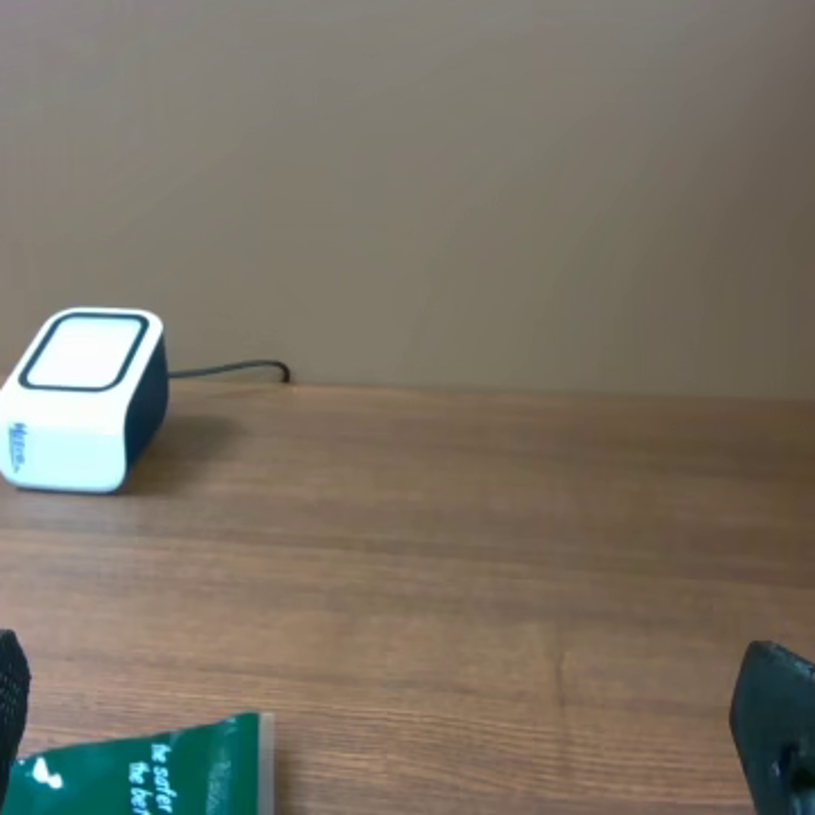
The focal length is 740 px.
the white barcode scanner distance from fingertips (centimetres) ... 40.7
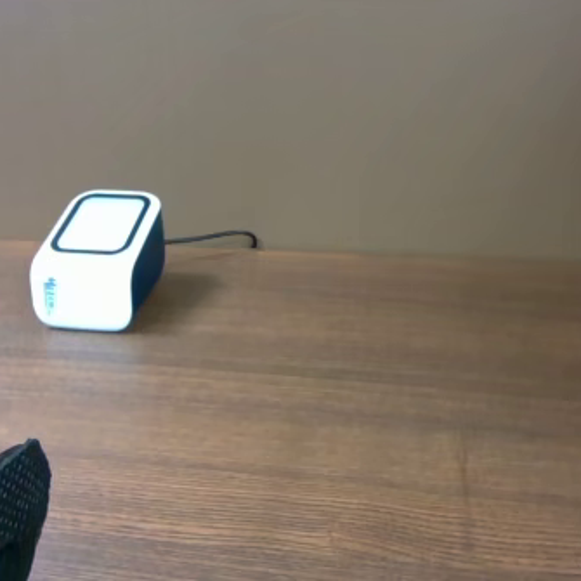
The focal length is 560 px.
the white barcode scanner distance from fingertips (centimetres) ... 40.9
